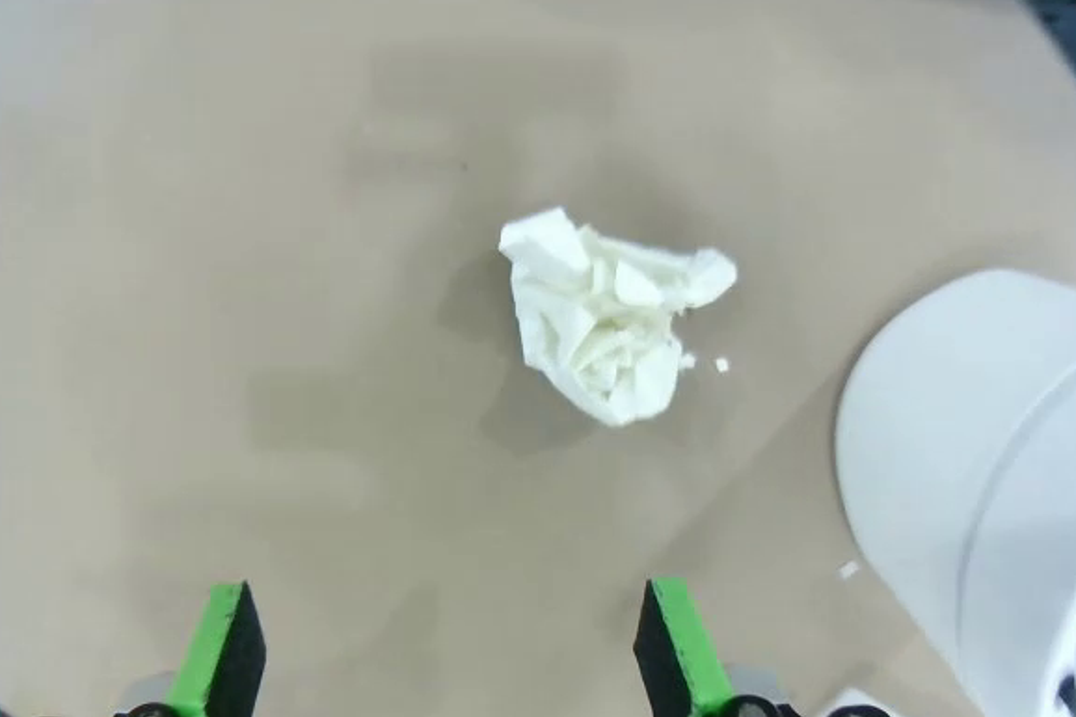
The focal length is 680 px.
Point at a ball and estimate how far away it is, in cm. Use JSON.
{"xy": [611, 328], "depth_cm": 19.6}
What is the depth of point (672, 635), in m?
0.122
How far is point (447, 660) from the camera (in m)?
0.275
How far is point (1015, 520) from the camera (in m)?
0.135
